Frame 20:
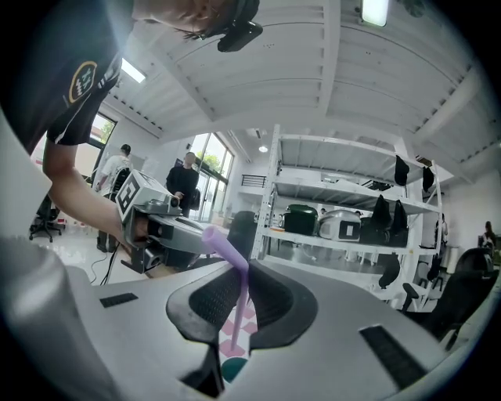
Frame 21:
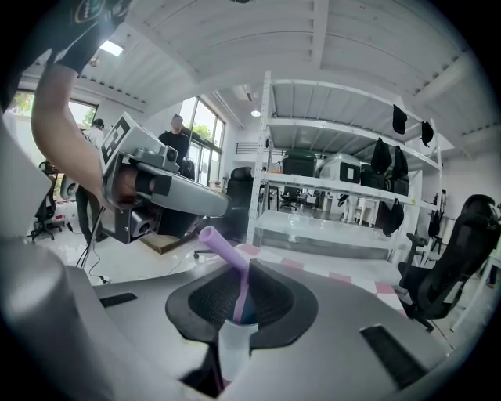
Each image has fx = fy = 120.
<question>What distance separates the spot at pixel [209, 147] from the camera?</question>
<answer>The range from the camera to the spot at pixel [209, 147] is 16.7ft.</answer>
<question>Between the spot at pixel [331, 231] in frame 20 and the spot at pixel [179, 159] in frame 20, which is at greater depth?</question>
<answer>Of the spot at pixel [331, 231] in frame 20 and the spot at pixel [179, 159] in frame 20, the more distant from the viewpoint is the spot at pixel [179, 159] in frame 20.</answer>
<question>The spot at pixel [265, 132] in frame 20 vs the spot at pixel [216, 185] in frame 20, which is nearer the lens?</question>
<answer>Between the spot at pixel [265, 132] in frame 20 and the spot at pixel [216, 185] in frame 20, the one closer to the camera is the spot at pixel [265, 132] in frame 20.</answer>
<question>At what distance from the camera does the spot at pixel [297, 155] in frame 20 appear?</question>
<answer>The camera sees the spot at pixel [297, 155] in frame 20 at a depth of 3.9ft.</answer>
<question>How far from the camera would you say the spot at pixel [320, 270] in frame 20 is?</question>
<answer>From where the picture was taken, the spot at pixel [320, 270] in frame 20 is about 3.5ft away.</answer>
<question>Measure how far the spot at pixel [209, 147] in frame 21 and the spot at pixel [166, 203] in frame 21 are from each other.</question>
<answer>The spot at pixel [209, 147] in frame 21 and the spot at pixel [166, 203] in frame 21 are 19.2ft apart.</answer>
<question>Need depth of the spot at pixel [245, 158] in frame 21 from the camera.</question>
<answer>The estimated depth of the spot at pixel [245, 158] in frame 21 from the camera is 21.4ft.</answer>
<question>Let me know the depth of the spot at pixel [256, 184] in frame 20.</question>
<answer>The spot at pixel [256, 184] in frame 20 lies at roughly 22.6ft from the camera.</answer>
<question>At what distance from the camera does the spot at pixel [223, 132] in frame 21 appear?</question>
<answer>The distance from the camera to the spot at pixel [223, 132] in frame 21 comes out to 18.5ft.</answer>
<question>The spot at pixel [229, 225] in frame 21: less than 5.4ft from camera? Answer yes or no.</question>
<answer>yes</answer>
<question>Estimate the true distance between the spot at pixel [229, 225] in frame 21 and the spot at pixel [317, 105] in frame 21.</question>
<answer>The real-world distance between the spot at pixel [229, 225] in frame 21 and the spot at pixel [317, 105] in frame 21 is approximately 5.0ft.</answer>
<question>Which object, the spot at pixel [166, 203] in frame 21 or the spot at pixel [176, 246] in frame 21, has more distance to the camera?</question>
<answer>Between the spot at pixel [166, 203] in frame 21 and the spot at pixel [176, 246] in frame 21, the greater distance from the camera belongs to the spot at pixel [176, 246] in frame 21.</answer>
